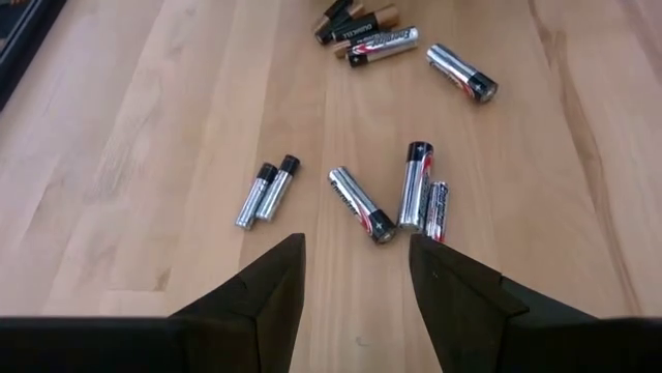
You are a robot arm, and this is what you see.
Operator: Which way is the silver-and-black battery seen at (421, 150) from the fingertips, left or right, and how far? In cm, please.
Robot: 3.7 cm to the right.
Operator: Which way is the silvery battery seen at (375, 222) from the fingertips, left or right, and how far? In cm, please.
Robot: 1.1 cm to the right.
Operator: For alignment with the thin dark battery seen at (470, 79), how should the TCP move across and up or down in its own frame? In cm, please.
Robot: 7.0 cm to the right; 4.9 cm up.
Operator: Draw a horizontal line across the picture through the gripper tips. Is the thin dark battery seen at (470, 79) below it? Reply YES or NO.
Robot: NO.
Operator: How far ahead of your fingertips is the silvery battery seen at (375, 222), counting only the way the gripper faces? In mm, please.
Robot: ~61 mm.
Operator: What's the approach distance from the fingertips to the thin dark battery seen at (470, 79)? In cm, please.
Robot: ~11.1 cm.
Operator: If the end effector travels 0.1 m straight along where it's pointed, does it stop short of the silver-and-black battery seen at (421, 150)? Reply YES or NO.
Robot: NO.
